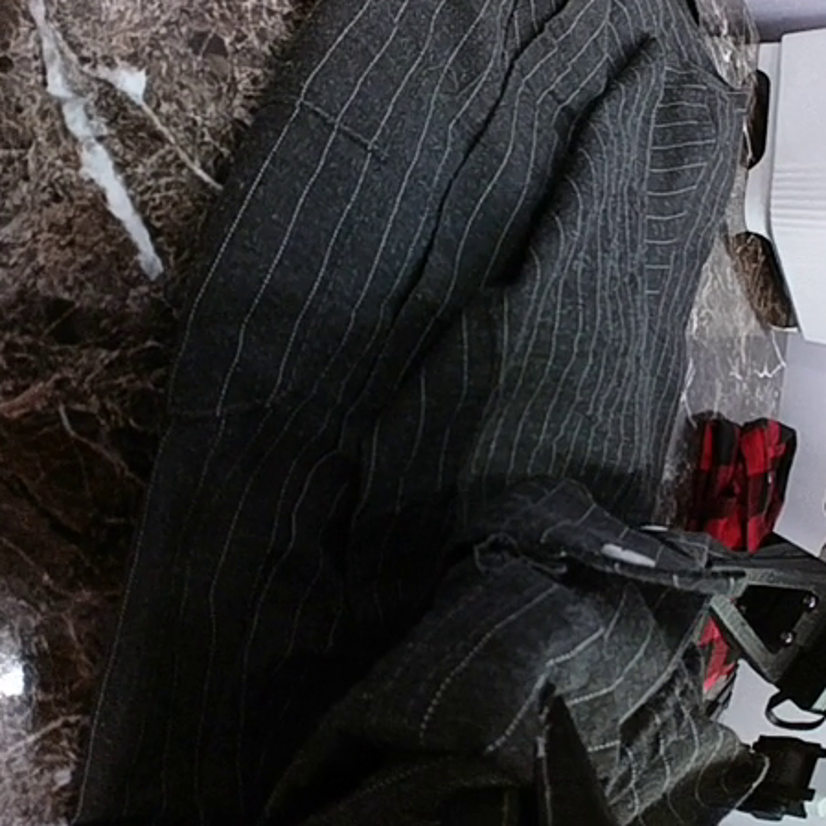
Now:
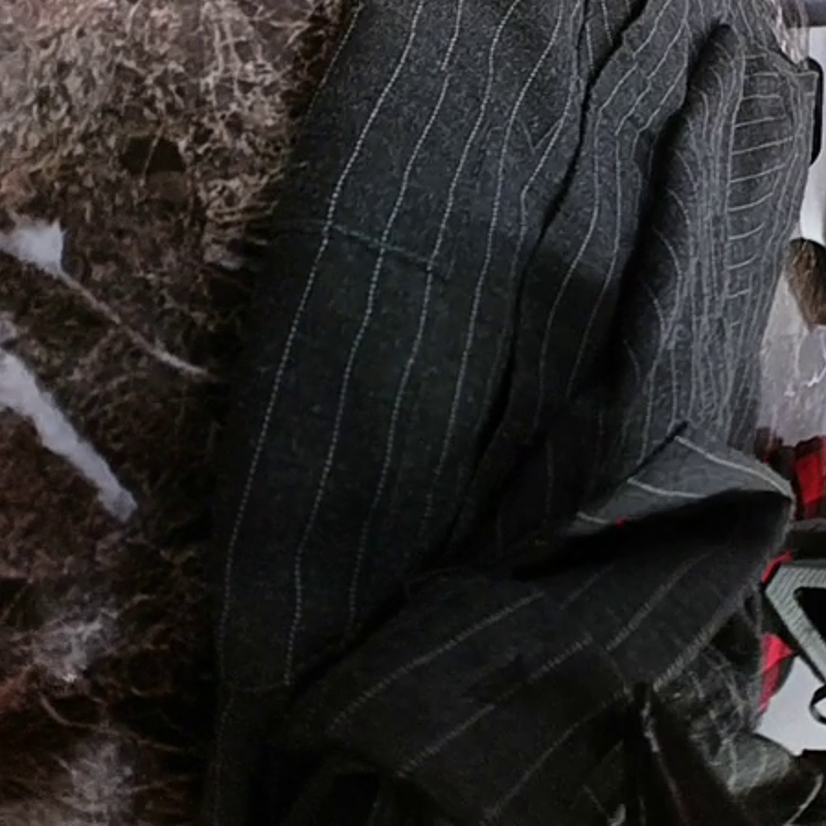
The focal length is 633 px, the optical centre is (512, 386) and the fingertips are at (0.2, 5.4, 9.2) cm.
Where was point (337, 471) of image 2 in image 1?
[283, 265]
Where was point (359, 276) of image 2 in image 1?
[318, 139]
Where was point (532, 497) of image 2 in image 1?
[449, 356]
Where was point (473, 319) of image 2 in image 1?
[400, 195]
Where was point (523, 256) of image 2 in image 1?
[447, 170]
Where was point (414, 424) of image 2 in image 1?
[346, 252]
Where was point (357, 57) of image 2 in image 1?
[333, 2]
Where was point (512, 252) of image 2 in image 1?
[437, 162]
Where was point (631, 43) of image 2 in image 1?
[553, 31]
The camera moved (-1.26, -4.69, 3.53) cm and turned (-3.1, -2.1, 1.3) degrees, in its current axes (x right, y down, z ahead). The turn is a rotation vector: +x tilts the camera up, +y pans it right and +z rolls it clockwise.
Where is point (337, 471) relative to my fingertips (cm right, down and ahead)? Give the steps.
Match in image 1: (283, 265)
Lens distortion: small
Corrected for the turn = (283, 265) rotated by (3.1, 2.1, -1.3) degrees = (303, 236)
Parallax in y = 236 - 471 = -235 px
Pixels from centre = 236 - 386 = -150 px
Depth = (focal length * move down - pixels from centre * move ahead) / parallax = (633 * (-4.69) - (-150) * 3.53) / (-235) = (-2968.77 - (-529.5)) / (-235) = -2439.27 / (-235) = 10.4 cm
Right of the camera = (x - centre x) * depth / focal length = (337 - 512) * 10.4 / 633 = -2.9 cm
Down from the camera = (y - centre y) * depth / focal length = (471 - 386) * 10.4 / 633 = 1.4 cm
Offset = (right, down, depth) - fingertips = (-2.9, 1.4, 10.4) - (0.2, 5.4, 9.2) = (-3.1, -4.0, 1.2) cm
If I closed now, would that point be between the fingertips? no
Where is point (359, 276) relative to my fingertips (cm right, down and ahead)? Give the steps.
Match in image 1: (318, 139)
Lens distortion: too large to triangulate
Estimated depth: about 10.1 cm
Right of the camera = (x - centre x) * depth / focal length = (359 - 512) * 10.1 / 633 = -2.4 cm
Down from the camera = (y - centre y) * depth / focal length = (276 - 386) * 10.1 / 633 = -1.8 cm
Offset = (right, down, depth) - fingertips = (-2.4, -1.8, 10.1) - (0.2, 5.4, 9.2) = (-2.6, -7.2, 0.9) cm
If I closed now, would that point be between the fingertips? no
